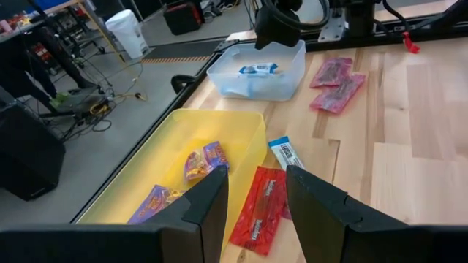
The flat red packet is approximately five centimetres in width.
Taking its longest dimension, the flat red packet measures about eleven centimetres.
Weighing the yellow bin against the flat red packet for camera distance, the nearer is the flat red packet.
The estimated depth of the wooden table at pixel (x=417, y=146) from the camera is thirty centimetres.
